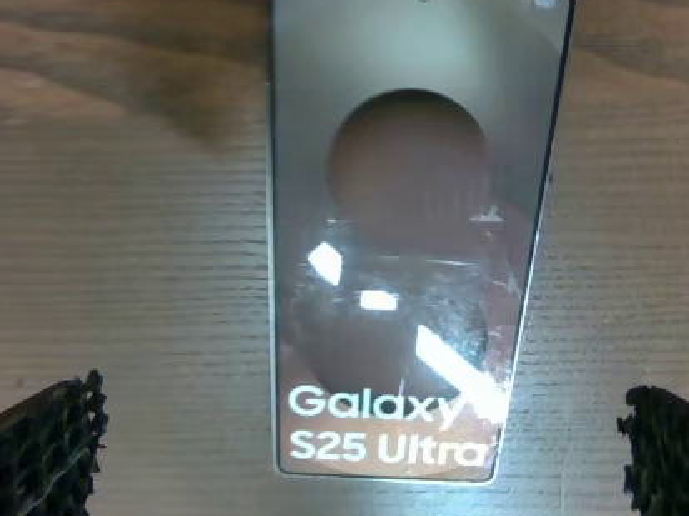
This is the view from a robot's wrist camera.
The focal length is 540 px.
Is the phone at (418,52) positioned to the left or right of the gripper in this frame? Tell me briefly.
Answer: Confirmed: right.
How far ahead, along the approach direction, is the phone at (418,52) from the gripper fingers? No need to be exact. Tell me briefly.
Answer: About 7 cm, forward only.
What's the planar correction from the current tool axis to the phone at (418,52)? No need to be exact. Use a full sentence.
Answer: It's 1 cm to the right and 5 cm up in the gripper's frame.
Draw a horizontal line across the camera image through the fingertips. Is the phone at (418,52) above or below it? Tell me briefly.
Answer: The phone at (418,52) appears above the fingertips in the camera image.
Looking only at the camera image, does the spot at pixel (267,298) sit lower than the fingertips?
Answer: No.
